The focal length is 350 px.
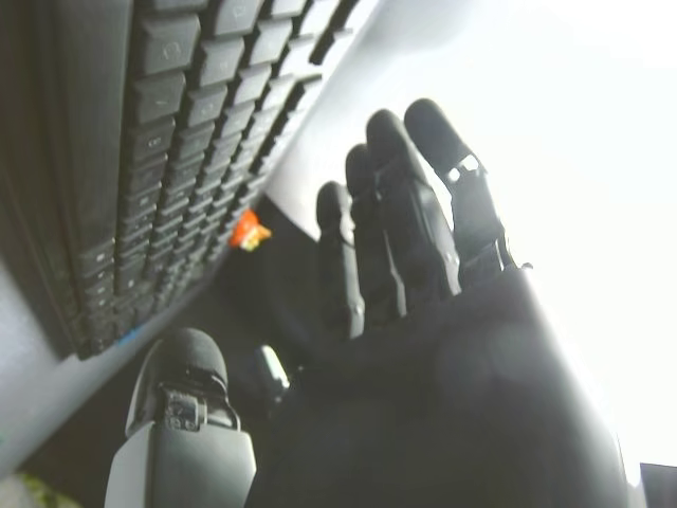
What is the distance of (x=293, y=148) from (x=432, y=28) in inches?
8.88

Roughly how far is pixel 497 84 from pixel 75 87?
0.388 metres

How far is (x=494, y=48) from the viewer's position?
0.345 meters

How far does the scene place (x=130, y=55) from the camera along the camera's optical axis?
8.3 centimetres

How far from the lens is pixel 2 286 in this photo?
0.155 m

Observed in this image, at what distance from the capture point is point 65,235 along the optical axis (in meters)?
0.134

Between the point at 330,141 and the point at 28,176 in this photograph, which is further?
the point at 330,141

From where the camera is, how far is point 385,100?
1.328 feet

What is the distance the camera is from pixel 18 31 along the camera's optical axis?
0.063 m

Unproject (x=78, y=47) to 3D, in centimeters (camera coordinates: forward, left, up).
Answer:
(7.0, 5.9, 4.6)

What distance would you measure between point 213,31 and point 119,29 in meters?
0.028

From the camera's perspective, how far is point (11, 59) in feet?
0.220

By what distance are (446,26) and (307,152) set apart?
0.226 m

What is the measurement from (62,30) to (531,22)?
0.387m

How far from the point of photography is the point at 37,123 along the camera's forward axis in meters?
0.084

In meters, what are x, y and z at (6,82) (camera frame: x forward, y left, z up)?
(0.070, 0.075, 0.040)

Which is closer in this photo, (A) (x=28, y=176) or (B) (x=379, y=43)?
(A) (x=28, y=176)

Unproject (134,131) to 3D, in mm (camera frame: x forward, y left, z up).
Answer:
(106, 69, 42)

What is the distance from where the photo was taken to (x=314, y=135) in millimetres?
458
